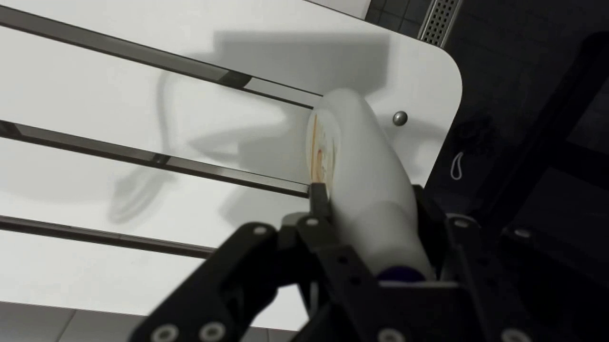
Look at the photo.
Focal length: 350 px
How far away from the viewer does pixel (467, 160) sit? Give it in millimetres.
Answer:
959 millimetres.
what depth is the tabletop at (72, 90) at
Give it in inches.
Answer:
11.1 inches.
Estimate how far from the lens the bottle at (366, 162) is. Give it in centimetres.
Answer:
15.1 centimetres.
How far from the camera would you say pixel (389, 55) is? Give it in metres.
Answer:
0.315 metres.
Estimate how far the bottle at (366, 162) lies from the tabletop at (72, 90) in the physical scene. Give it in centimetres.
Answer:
25.8 centimetres.
